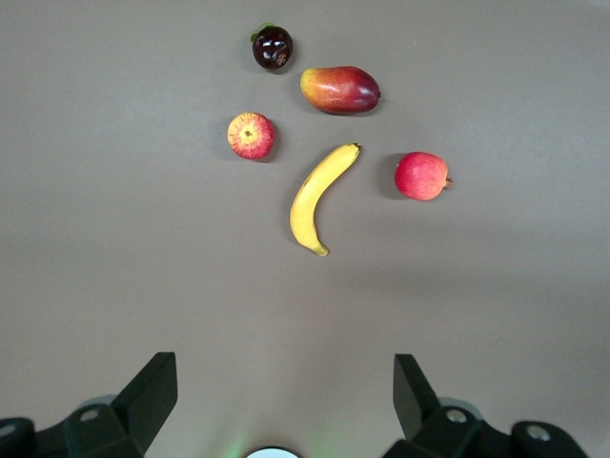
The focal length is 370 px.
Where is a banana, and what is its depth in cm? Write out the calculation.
Location: (309, 198)
Edges: (304, 246), (335, 149)
Apparent size = √((335 − 304)² + (246 − 149)²) = 102 px
Actual size ≈ 16.5 cm
Distance = focal length × actual size ÷ apparent size = 370 × 16.5 ÷ 102 = 59.9 cm
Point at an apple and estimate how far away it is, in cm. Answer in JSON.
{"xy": [250, 135], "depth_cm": 54.9}
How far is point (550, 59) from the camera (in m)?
0.578
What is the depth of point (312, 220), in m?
0.607
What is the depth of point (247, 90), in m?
0.598
